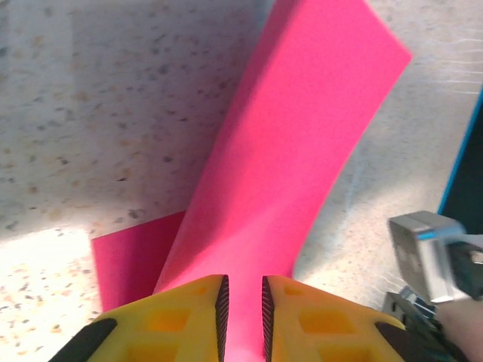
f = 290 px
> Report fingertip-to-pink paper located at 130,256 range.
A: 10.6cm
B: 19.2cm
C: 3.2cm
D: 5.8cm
D: 5.8cm
